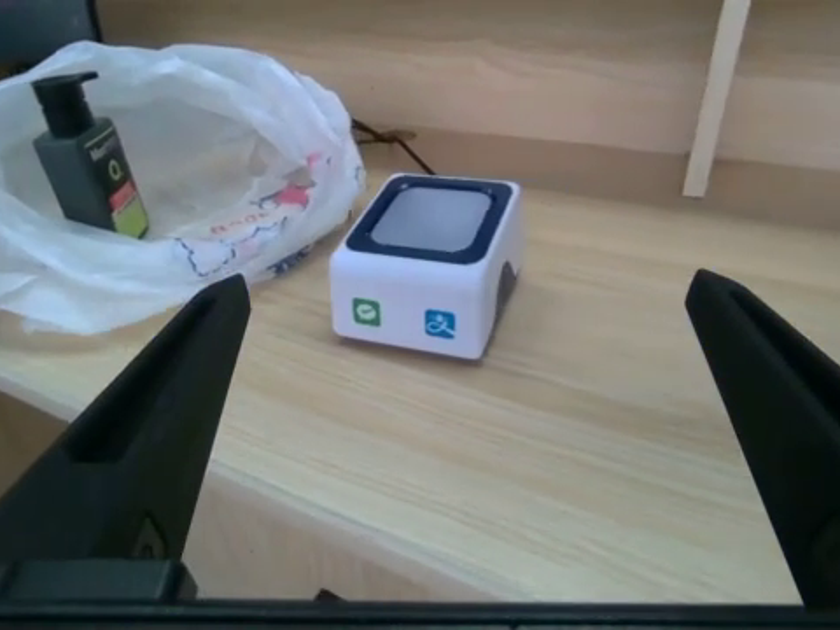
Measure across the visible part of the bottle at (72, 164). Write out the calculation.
True size ~ 6.4 cm
Edges: (45, 174), (121, 147)
Size in the image = sqrt((121 - 45)**2 + (174 - 147)**2) = 81 px
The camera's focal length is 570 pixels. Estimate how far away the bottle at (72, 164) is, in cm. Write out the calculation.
Distance = focal length * true size / size in the image = 570 * 6.4 / 81 = 45.0 cm
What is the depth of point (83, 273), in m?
0.379
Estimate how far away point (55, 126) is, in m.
0.414
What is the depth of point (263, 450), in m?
0.288
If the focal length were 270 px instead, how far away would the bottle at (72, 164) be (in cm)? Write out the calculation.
Distance = focal length * true size / size in the image = 270 * 6.4 / 81 = 21.3 cm
